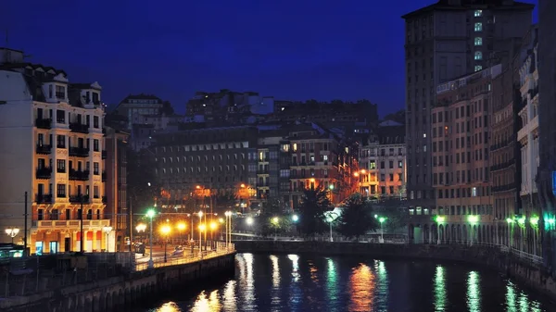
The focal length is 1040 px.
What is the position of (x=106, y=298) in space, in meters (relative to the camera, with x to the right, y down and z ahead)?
(-12.51, 10.39, 76.00)

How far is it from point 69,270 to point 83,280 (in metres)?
6.21

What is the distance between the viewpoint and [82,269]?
78.9 meters

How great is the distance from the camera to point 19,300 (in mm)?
58688

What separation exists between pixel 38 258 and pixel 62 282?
10.4m

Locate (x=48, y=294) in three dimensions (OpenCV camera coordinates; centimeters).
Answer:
(-1390, 842, 6325)

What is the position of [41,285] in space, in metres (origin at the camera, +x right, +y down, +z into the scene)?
(-14.49, 7.94, 63.91)

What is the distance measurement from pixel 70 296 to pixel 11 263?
847 cm

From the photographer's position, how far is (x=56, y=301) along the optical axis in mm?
64500

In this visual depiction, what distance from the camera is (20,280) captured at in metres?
63.6

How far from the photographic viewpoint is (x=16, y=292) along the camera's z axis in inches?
2378

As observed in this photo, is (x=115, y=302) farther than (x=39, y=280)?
Yes

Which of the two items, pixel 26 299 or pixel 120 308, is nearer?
pixel 26 299

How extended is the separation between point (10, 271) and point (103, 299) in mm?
7859

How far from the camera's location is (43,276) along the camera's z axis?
6962cm

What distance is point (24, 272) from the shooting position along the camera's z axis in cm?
6862

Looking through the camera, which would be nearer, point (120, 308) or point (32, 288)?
point (32, 288)

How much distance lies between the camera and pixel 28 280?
209 feet

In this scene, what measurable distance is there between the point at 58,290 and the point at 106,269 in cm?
1327

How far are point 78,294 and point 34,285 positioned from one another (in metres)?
5.90

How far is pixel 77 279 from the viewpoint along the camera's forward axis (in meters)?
71.4
